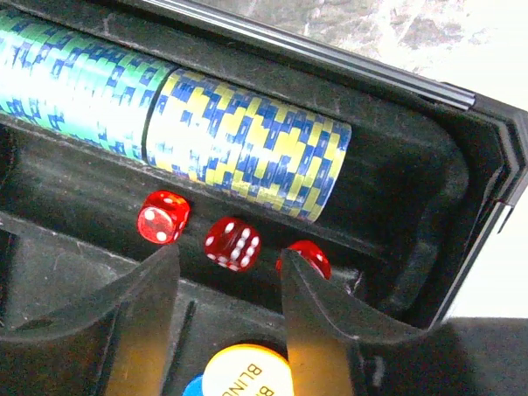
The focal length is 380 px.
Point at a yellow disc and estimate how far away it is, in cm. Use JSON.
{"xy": [247, 379], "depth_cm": 18.7}
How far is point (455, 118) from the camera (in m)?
0.118
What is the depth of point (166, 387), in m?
0.201
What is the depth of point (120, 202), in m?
0.176
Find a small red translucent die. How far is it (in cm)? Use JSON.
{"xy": [165, 209], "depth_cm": 16.0}
